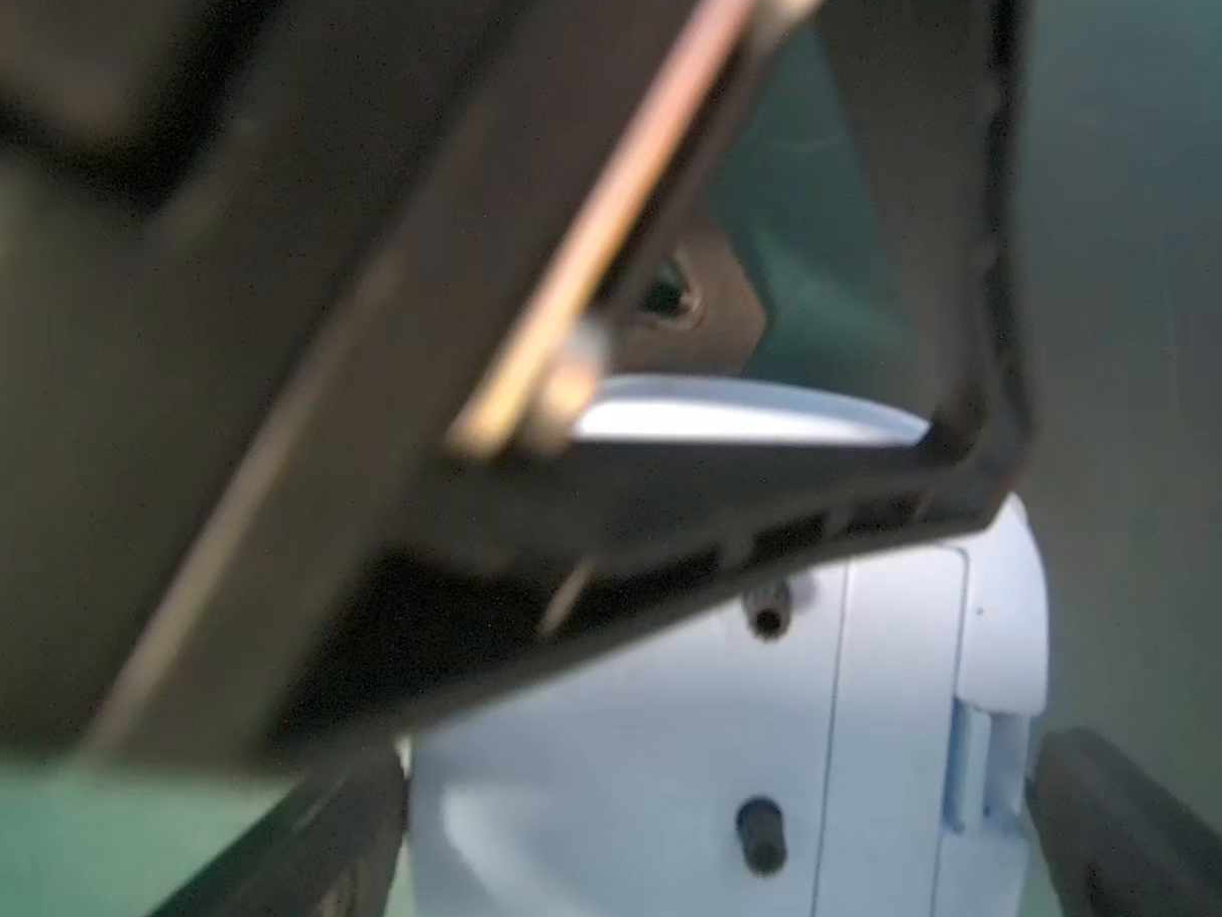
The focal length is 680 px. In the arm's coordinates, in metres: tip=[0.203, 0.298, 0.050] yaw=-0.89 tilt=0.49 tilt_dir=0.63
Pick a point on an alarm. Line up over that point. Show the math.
Alarm: at (683, 825)
Where the gripper would land: (745, 790)
Gap right in the picture ≈ -0.009 m
Gap up in the picture ≈ -0.004 m
Picture right, in the arm's axes = (cos(yaw), sin(yaw)) = (cos(-0.89), sin(-0.89)) = (0.629, -0.777)
Picture up, in the arm's axes = (-sin(yaw), cos(yaw)) = (0.777, 0.629)
Move = gap right × picture right + gap up × picture up = -0.009 × (0.629, -0.777) + (-0.004) × (0.777, 0.629) = (-0.009, 0.004) m
Target = tip + move = (0.203, 0.298) + (-0.009, 0.004) = (0.194, 0.302) m
Distance to move = √((-0.009)² + 0.004²) = 0.010 m
Lined up already (within 0.02 m)? 0.010 < 0.02, so yes
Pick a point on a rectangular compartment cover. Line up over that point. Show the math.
Rectangular compartment cover: at (887, 774)
Where the gripper would land: (745, 790)
Gap right in the picture ≈ 0.020 m
Gap up in the picture ≈ 0.002 m
Picture right, in the arm's axes = (cos(yaw), sin(yaw)) = (cos(-0.89), sin(-0.89)) = (0.629, -0.777)
Picture up, in the arm's axes = (-sin(yaw), cos(yaw)) = (0.777, 0.629)
Move = gap right × picture right + gap up × picture up = 0.020 × (0.629, -0.777) + 0.002 × (0.777, 0.629) = (0.014, -0.014) m
Target = tip + move = (0.203, 0.298) + (0.014, -0.014) = (0.217, 0.284) m
Distance to move = √(0.014² + (-0.014)²) = 0.01980 m
Lined up already (within 0.02 m)? 0.01980 < 0.02, so yes
